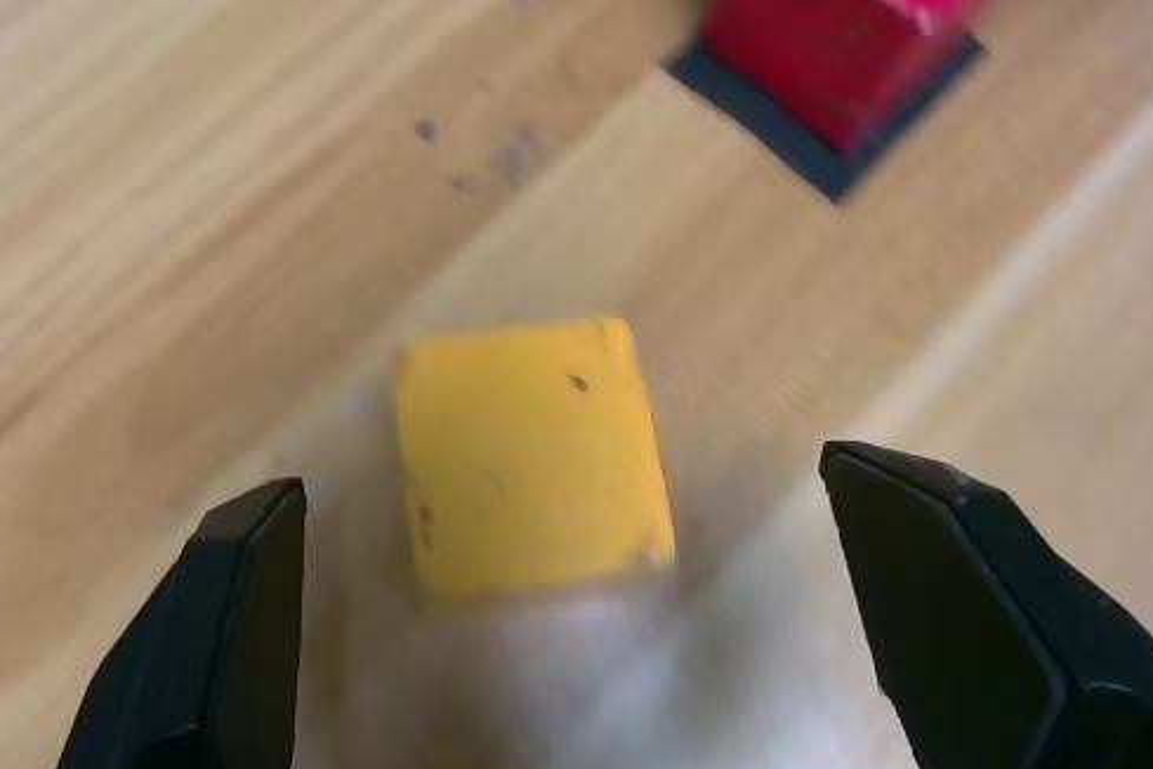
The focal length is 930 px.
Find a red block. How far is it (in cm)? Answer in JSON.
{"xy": [833, 48], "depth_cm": 17.8}
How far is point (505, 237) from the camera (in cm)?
18.7
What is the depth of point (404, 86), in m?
0.198
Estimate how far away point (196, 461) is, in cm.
17.1
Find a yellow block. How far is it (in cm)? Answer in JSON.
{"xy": [529, 439], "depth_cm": 13.7}
